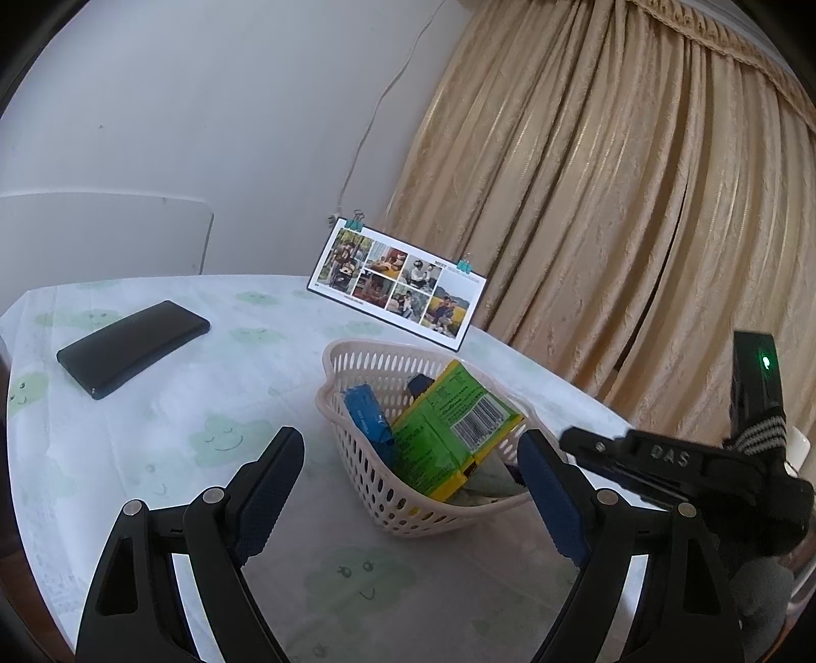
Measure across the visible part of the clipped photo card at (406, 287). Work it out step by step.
Physical span ≈ 27.7 cm
Endpoints: (322, 252), (466, 312)
Span in pixels = √((466 − 322)² + (312 − 252)²) = 156 px
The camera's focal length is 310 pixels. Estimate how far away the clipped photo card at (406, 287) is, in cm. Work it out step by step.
Distance = focal length × physical span ÷ span in pixels = 310 × 27.7 ÷ 156 = 55.0 cm
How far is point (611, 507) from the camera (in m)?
0.061
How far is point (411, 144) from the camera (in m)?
1.113
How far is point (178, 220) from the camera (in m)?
0.628
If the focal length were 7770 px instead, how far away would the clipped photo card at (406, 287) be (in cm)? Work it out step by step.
Distance = focal length × physical span ÷ span in pixels = 7770 × 27.7 ÷ 156 = 1379.7 cm
